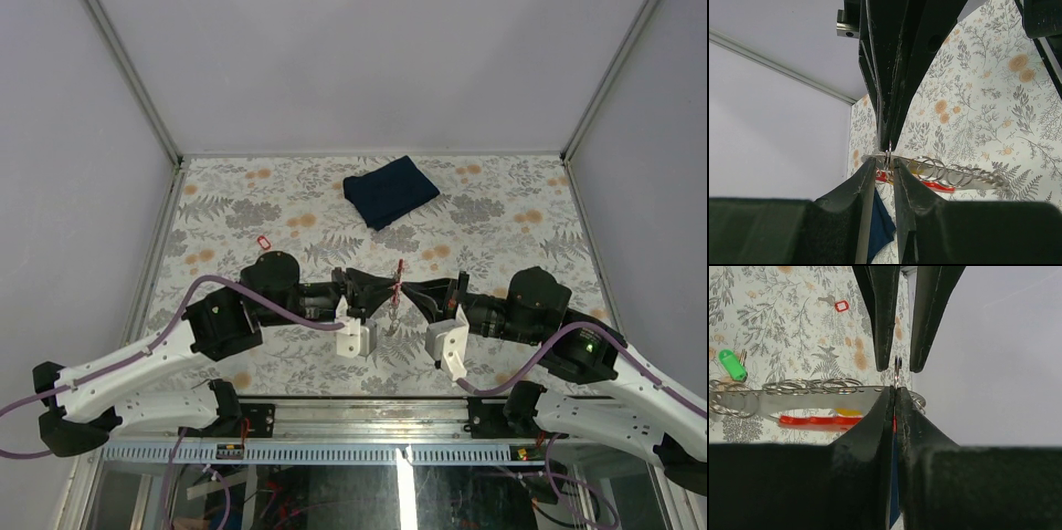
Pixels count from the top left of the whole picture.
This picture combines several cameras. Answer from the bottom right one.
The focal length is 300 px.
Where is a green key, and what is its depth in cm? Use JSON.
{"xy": [732, 364], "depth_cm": 42.8}
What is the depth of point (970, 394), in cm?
79.7
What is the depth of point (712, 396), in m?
0.394
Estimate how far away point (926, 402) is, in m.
0.863
